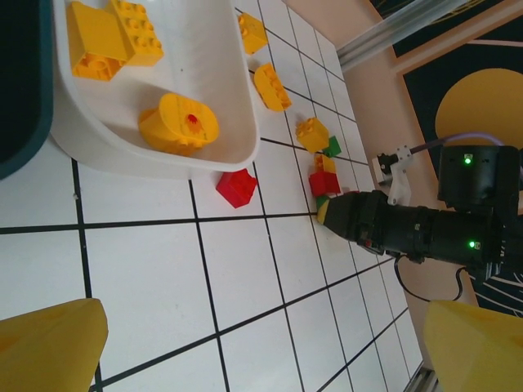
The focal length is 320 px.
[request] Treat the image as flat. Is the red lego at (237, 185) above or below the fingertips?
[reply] above
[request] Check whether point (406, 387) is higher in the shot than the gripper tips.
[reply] no
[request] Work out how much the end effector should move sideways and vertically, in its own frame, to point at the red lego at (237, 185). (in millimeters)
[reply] 25 millimeters to the left; 59 millimeters down
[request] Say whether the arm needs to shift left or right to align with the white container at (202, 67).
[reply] left
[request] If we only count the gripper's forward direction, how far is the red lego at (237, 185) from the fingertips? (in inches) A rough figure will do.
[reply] 9 inches
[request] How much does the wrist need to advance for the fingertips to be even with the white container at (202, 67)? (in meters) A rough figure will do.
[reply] 0.28 meters
